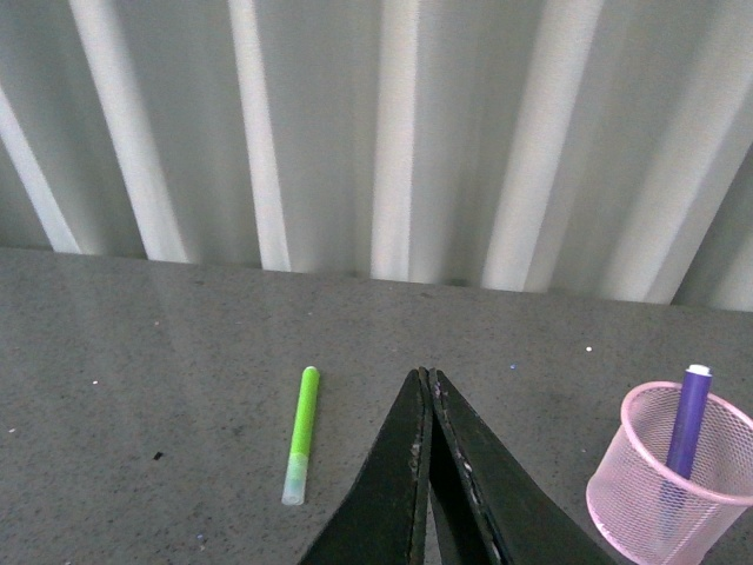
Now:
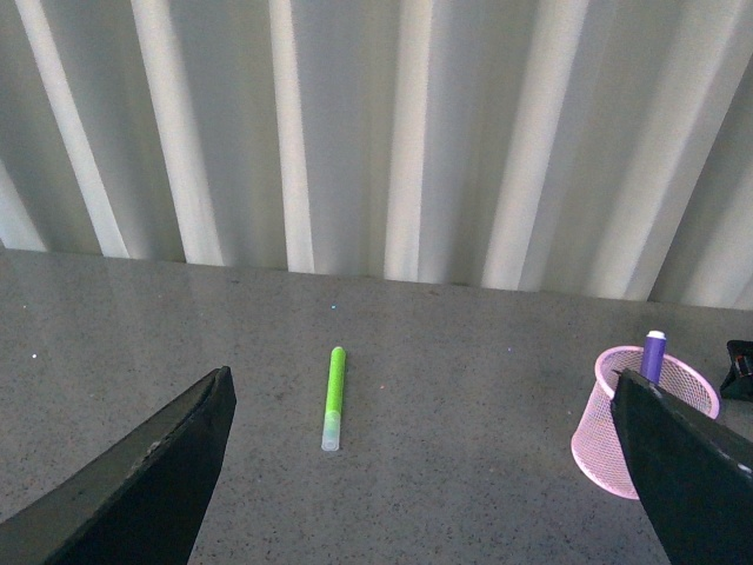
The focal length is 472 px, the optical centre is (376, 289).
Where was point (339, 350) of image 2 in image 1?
[311, 370]
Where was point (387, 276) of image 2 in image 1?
[374, 274]
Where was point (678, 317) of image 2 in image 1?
[708, 324]
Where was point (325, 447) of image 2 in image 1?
[286, 501]
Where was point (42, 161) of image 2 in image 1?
out of view
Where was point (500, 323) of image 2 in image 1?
[502, 332]
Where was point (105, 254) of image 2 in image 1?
[55, 249]
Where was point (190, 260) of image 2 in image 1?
[150, 256]
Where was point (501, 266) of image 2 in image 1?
[505, 264]
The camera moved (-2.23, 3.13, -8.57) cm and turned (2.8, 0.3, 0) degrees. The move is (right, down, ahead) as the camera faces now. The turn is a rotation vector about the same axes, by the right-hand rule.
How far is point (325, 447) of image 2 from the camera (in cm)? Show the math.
Match in image 1: (286, 501)
Lens distortion: small
Without the rotation = (286, 501) rotated by (-2.8, -0.3, 0) degrees = (281, 530)
Parallax in y = 530 - 447 = 83 px
Pixels from centre = 530 - 289 = 241 px
Depth = (focal length × move down - pixels from centre × move ahead) / parallax = (472 × 3.13 - 241 × (-8.57)) / 83 = (1477.36 - (-2065.37)) / 83 = 3542.73 / 83 = 42.7 cm
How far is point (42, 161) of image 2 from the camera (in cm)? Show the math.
Match in image 1: out of view, so can't triangulate
Depth by eye ≈ 66.7 cm
